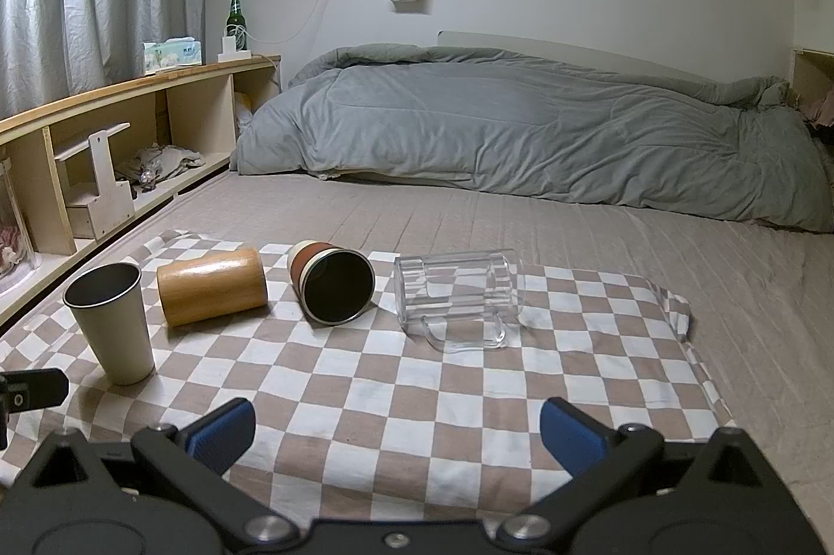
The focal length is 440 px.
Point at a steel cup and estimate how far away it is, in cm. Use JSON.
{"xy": [113, 321], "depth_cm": 33.3}
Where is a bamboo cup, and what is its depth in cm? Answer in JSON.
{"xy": [211, 292], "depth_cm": 44.8}
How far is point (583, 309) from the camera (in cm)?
49.8
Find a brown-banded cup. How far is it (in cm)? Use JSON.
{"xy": [332, 283], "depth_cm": 47.0}
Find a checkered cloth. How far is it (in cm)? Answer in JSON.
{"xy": [392, 402], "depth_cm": 37.8}
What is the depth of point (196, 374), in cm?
39.8
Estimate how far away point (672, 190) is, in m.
1.003
